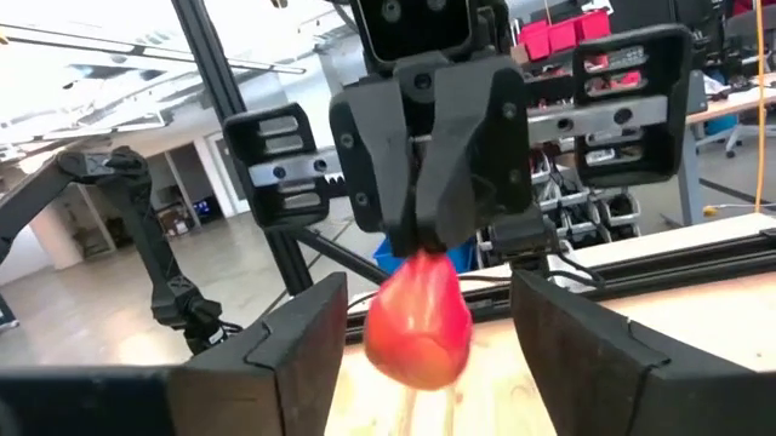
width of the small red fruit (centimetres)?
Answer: 2.3 centimeters
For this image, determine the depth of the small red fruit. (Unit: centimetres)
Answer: 8.1 centimeters
